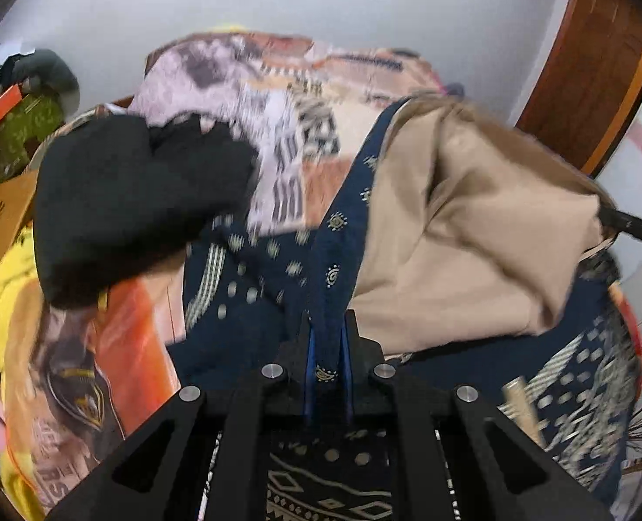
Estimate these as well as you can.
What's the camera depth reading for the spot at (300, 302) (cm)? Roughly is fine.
17 centimetres

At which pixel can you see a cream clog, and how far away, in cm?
Not found

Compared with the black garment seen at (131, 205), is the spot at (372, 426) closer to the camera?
Yes

